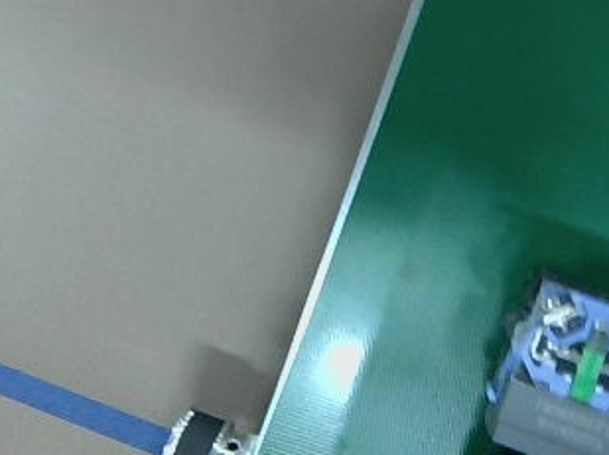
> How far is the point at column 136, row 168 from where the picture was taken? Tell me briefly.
The distance from the camera to the point at column 136, row 168 is 0.312 m.
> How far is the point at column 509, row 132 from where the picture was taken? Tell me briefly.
The distance from the camera to the point at column 509, row 132 is 0.219 m.
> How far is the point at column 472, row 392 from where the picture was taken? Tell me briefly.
The distance from the camera to the point at column 472, row 392 is 0.228 m.
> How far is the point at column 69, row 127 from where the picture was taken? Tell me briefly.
The distance from the camera to the point at column 69, row 127 is 0.314 m.
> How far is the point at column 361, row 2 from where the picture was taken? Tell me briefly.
The distance from the camera to the point at column 361, row 2 is 0.292 m.
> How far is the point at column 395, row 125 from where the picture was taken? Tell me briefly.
The distance from the camera to the point at column 395, row 125 is 0.224 m.
